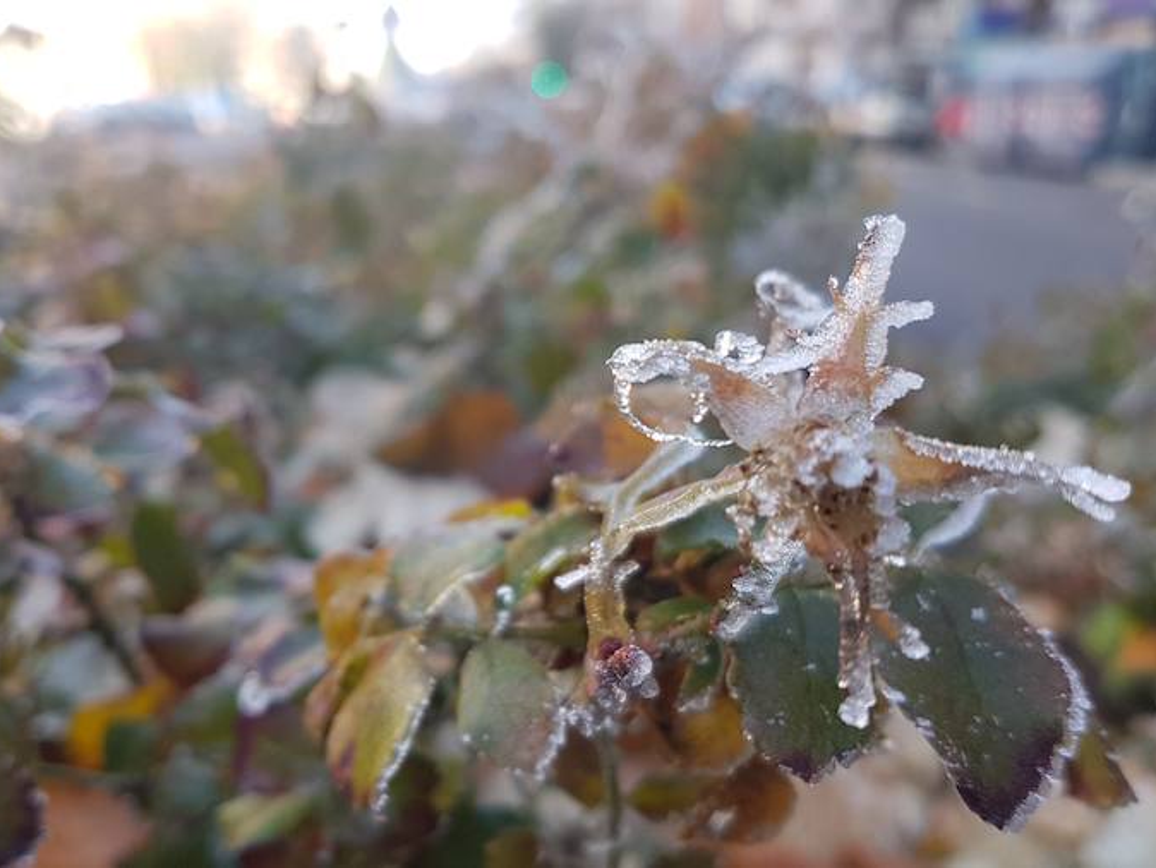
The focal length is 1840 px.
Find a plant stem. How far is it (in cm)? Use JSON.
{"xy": [86, 602], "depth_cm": 36.1}
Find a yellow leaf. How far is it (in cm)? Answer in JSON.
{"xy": [107, 717], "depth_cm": 35.3}
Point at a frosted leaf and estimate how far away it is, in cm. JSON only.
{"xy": [1009, 476], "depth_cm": 19.6}
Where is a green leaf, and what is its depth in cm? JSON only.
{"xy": [985, 692], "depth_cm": 21.1}
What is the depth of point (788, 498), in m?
0.196
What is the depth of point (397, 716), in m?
0.232
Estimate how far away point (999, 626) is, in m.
0.216
